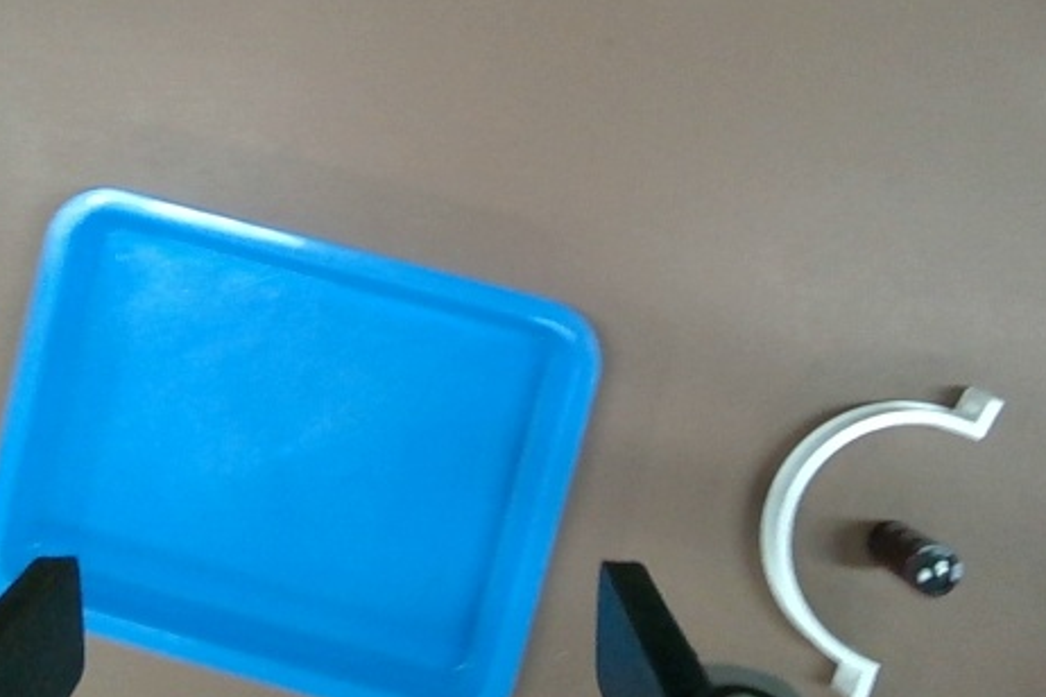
Input: Could you tell me whether the blue tray would fit into a gap 22 cm wide? True or false?
Output: False.
Input: Estimate the camera's range to the blue tray. (in centimetres) Just the number.
Output: 54.3
Input: Quick check: how far is the white curved clamp at [967, 419] from the capacitor at [913, 555] (centimetres)? Just the number.
Output: 8.7
